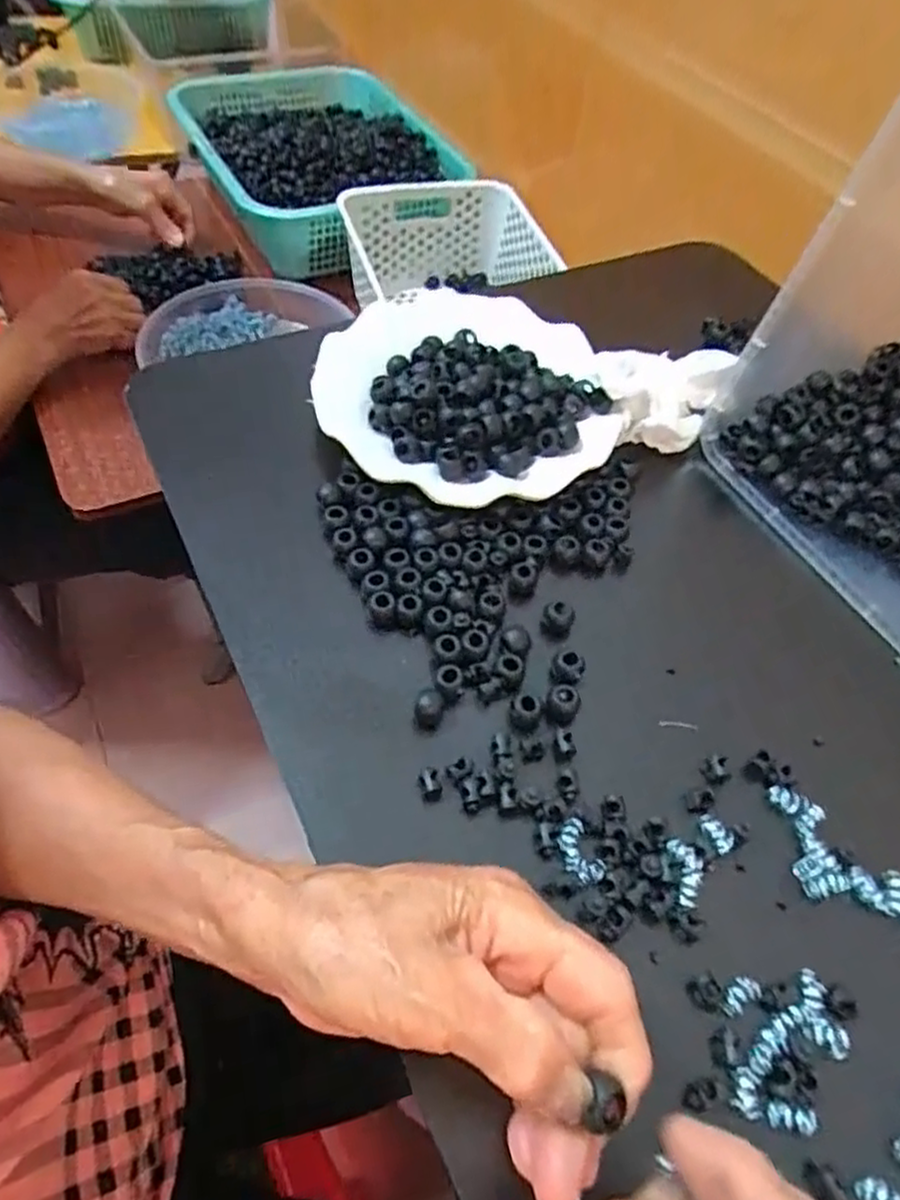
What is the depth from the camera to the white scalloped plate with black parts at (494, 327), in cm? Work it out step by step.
Opposite edges: (314, 412), (619, 414)
True size parallel to the image plane ≈ 18.1 cm
Size in the image = √((619 - 314)² + (414 - 412)²) = 305 px
Focal length ≈ 720 px
Depth = focal length × true size / size in the image = 720 × 18.1 / 305 = 42.7 cm
